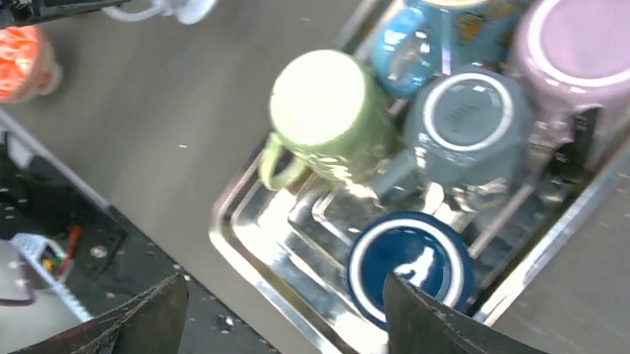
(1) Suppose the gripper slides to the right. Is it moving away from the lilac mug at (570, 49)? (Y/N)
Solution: N.
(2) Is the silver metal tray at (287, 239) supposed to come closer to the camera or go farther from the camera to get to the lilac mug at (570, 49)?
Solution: Closer.
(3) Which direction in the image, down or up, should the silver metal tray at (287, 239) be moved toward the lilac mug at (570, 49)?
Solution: Up.
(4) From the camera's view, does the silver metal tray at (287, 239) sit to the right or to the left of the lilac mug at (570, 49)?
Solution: Left.
